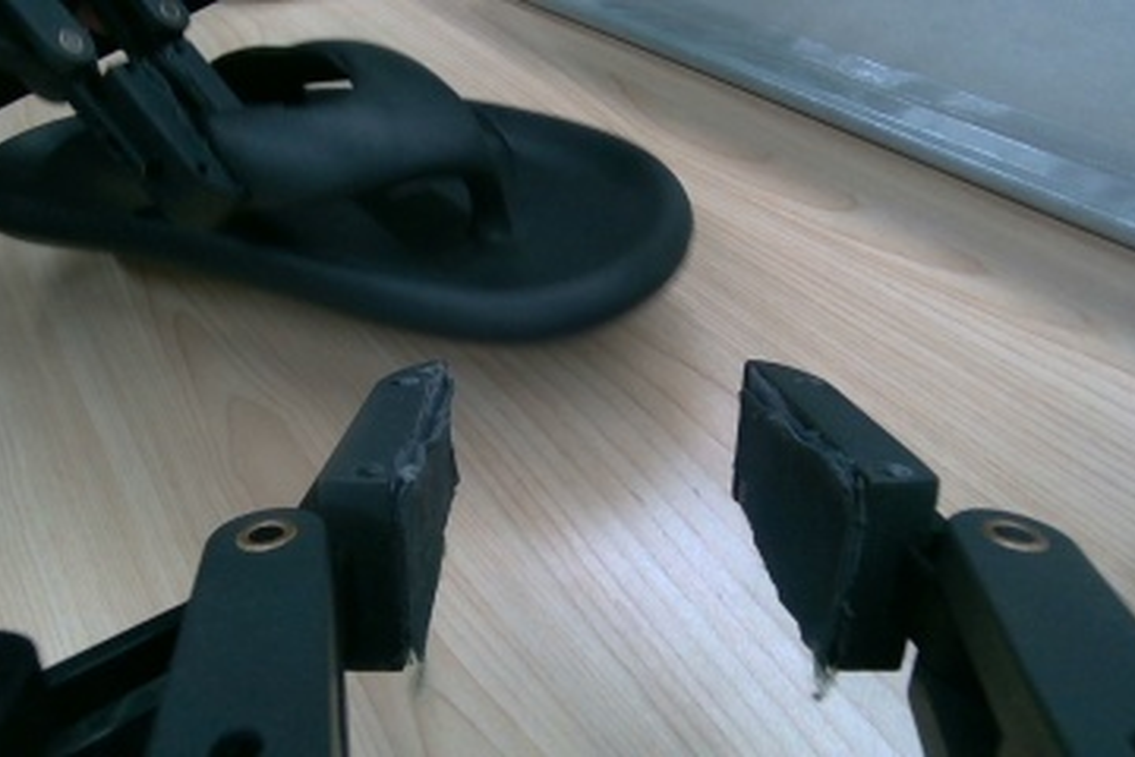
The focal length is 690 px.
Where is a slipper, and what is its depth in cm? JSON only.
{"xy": [455, 216], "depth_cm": 21.3}
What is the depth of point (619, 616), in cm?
18.4
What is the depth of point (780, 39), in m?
0.315
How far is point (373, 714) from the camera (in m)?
0.180
